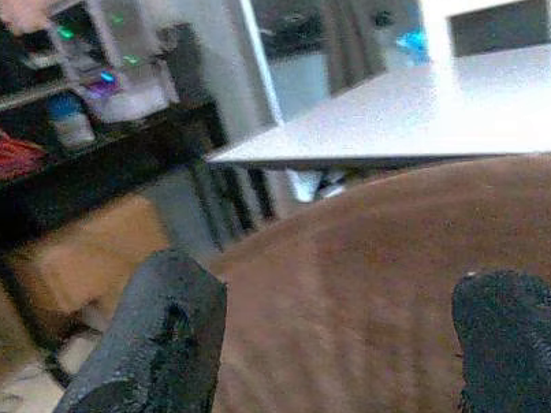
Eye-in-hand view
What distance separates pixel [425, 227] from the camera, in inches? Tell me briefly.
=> Somewhere near 20.9 inches.
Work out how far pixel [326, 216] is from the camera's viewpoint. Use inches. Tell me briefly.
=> About 23.7 inches.
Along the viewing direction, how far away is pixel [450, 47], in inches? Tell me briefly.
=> About 52.2 inches from the camera.
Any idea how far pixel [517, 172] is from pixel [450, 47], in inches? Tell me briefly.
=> Straight line: 35.7 inches.
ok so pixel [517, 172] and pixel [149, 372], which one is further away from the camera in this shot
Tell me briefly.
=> The more distant is pixel [517, 172].
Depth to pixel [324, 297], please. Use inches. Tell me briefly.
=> Somewhere near 22.3 inches.
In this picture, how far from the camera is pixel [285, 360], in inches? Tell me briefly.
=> About 22.4 inches.
